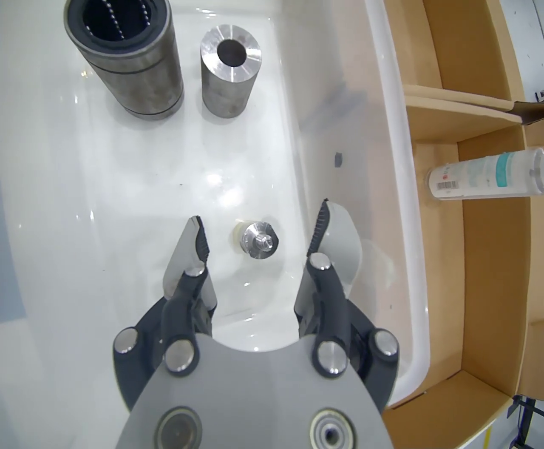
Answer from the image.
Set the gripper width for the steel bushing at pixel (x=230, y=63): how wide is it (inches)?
about 1.4 in
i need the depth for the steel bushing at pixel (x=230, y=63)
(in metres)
about 0.134 m
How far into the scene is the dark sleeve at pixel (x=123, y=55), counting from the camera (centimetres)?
about 9.2 cm
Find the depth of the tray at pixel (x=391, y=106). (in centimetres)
about 9.6 cm
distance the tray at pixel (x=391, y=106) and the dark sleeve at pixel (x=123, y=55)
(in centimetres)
about 13.2 cm
